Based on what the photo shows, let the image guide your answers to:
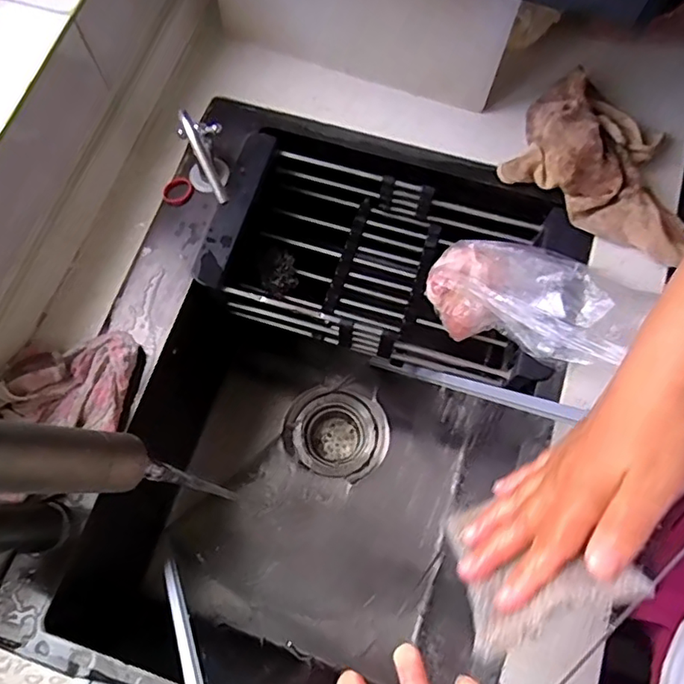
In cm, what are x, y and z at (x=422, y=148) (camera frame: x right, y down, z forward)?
(8.7, -21.2, 62.9)

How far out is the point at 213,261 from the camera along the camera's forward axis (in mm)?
579

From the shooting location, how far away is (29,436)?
0.175 m

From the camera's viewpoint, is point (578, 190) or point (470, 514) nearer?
point (470, 514)

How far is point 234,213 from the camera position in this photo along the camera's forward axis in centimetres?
59.7

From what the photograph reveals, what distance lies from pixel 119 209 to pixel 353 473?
41.4 centimetres

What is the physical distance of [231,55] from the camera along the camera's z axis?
668 millimetres

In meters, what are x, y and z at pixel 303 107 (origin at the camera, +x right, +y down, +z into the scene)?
(-0.045, -0.269, 0.651)

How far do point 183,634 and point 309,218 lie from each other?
46.7 centimetres

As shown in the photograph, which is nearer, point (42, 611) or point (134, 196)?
point (42, 611)

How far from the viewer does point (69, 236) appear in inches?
22.12

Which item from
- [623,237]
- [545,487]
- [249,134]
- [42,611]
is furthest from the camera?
[249,134]

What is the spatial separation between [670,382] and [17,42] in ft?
1.948

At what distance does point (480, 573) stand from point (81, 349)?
1.312 feet

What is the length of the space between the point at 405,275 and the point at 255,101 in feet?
0.872

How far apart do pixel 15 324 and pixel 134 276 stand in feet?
0.401

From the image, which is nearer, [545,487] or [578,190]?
[545,487]

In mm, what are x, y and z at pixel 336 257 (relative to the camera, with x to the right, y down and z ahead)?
(-8, -99, 669)

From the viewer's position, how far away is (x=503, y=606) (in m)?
0.311

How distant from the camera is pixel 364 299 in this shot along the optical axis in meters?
0.654

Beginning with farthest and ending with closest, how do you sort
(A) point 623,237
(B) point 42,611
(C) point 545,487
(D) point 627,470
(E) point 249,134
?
(E) point 249,134 > (A) point 623,237 > (B) point 42,611 > (C) point 545,487 > (D) point 627,470

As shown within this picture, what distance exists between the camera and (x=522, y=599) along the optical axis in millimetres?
306

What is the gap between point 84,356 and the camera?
0.520m
